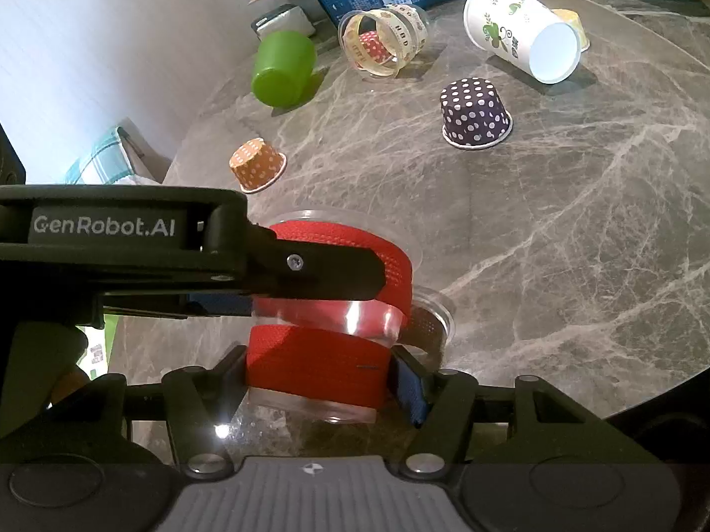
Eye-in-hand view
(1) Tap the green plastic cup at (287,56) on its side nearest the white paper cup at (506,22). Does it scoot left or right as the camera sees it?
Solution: left
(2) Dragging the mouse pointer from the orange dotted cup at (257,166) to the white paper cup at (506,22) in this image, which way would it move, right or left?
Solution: right
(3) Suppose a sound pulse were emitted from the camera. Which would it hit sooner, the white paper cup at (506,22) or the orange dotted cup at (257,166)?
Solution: the white paper cup
